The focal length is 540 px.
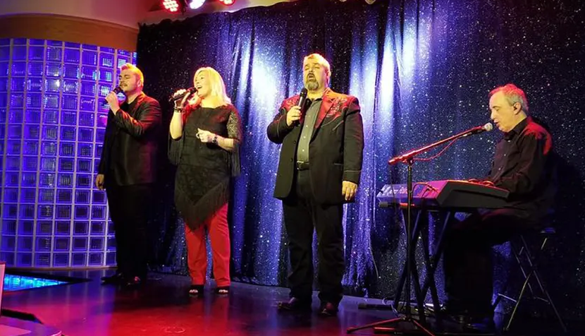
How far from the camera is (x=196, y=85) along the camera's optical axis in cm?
410

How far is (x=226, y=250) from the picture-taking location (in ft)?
13.3

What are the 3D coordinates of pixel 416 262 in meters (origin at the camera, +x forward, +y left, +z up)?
(4.14, -0.94, -0.72)

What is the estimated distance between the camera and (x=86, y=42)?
5.40 metres

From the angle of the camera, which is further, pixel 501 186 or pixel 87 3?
pixel 87 3

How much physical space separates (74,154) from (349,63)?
287 cm

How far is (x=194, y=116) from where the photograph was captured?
405cm

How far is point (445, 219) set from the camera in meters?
3.38

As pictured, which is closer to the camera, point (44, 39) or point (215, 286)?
point (215, 286)

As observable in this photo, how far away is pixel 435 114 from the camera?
4165 millimetres

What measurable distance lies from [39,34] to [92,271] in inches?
94.5

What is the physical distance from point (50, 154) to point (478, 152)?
3.96m

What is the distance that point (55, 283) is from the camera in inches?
185

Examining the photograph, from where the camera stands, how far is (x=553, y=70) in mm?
3841

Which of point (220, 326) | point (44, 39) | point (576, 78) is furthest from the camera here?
point (44, 39)

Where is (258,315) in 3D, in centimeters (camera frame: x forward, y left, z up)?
(336, 21, -91)

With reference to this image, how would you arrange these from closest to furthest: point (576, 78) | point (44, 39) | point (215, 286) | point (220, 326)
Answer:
point (220, 326)
point (576, 78)
point (215, 286)
point (44, 39)

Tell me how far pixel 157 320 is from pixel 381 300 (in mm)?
1800

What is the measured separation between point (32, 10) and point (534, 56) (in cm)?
461

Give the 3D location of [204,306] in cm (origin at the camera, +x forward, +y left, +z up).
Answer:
(359, 59, -92)

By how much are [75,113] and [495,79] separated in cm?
388

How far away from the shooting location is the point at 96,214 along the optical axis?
5.45 metres

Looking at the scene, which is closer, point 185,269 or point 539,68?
point 539,68
